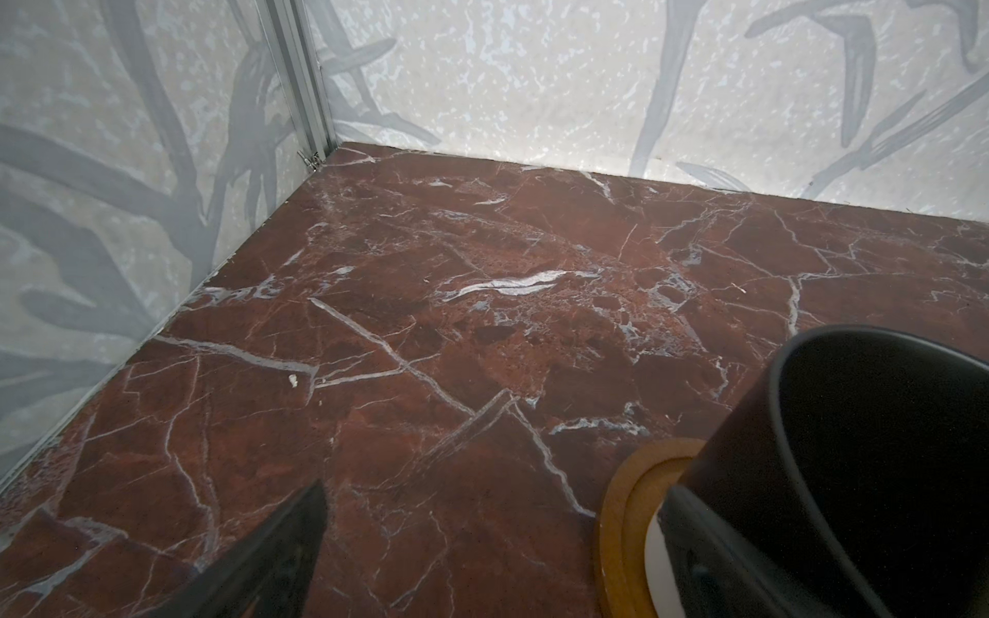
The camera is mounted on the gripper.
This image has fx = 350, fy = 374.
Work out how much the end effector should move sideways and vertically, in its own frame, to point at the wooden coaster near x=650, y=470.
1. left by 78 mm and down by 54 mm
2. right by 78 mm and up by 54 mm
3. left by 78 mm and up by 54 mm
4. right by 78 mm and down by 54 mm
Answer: 4.
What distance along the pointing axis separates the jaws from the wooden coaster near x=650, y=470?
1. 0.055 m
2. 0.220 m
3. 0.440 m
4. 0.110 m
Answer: 1.
